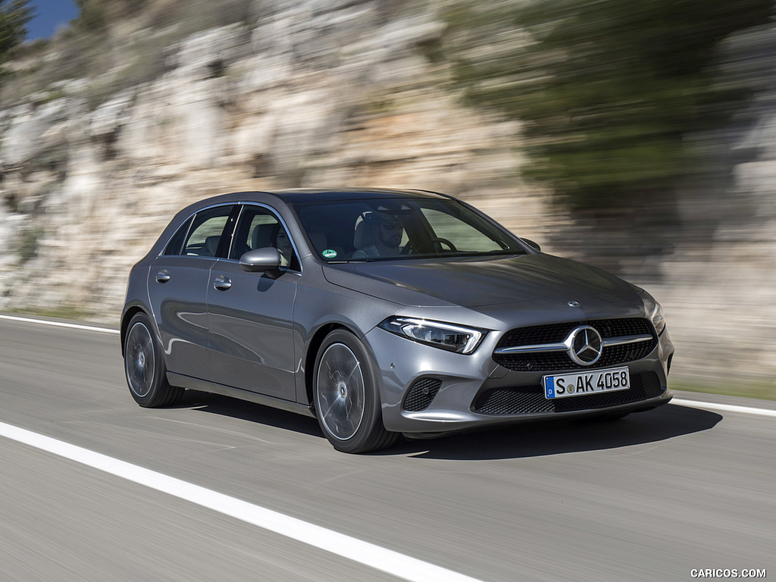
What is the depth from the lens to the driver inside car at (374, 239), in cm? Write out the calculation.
Opposite edges: (354, 235), (403, 235)
True size parallel to the image plane ≈ 30.2 cm
Apparent size = 403 - 354 = 49 px
Focal length ≈ 1070 px
Depth = focal length · true size / apparent size = 1070 · 30.2 / 49 = 659.5 cm
